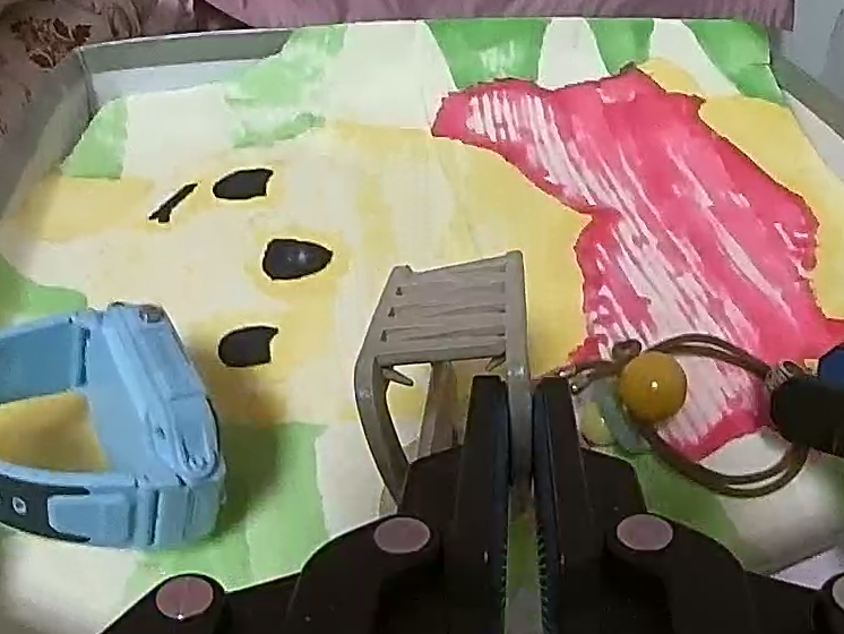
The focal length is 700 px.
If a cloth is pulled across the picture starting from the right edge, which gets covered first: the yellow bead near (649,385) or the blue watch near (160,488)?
the yellow bead
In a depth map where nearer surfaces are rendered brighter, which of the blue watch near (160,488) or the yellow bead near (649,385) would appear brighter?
the blue watch
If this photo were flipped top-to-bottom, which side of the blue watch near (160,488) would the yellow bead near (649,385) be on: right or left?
right
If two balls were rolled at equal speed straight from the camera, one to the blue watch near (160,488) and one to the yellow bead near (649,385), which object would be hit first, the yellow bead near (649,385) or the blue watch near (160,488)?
the blue watch
